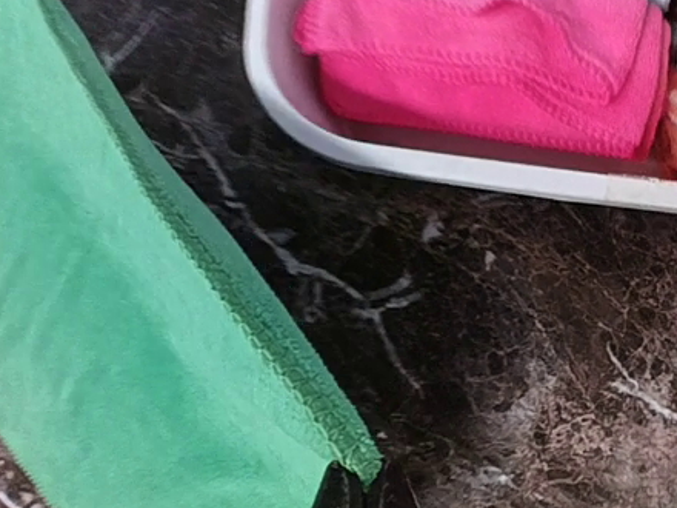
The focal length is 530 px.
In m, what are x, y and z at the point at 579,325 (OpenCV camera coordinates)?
(0.110, 0.034, 0.224)

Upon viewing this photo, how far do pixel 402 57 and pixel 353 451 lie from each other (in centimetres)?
16.0

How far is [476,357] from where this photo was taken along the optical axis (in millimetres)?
233

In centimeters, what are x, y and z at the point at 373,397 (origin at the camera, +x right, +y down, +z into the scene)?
(1.6, 6.8, 24.2)

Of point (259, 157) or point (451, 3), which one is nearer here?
point (451, 3)

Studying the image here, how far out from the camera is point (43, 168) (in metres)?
0.290

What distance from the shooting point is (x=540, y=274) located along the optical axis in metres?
0.232

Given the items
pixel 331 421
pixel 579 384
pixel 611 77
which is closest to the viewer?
pixel 331 421

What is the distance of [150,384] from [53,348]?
0.242 feet

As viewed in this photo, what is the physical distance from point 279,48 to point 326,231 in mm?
95

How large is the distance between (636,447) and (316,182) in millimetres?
204

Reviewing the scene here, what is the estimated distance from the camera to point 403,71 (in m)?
0.205

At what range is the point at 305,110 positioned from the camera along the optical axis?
199mm

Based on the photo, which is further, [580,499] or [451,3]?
[580,499]

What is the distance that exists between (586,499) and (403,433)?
0.094 m

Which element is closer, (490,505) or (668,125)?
(668,125)

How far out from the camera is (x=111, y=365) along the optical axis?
0.272 m

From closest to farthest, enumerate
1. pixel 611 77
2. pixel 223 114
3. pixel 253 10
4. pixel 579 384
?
pixel 611 77, pixel 253 10, pixel 579 384, pixel 223 114

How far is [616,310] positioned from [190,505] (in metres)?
0.234

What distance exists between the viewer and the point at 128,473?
26.2 cm

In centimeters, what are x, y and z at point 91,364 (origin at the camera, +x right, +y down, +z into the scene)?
(-14.1, 6.4, 27.5)

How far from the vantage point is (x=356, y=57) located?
8.11 inches

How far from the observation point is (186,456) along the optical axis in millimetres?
255
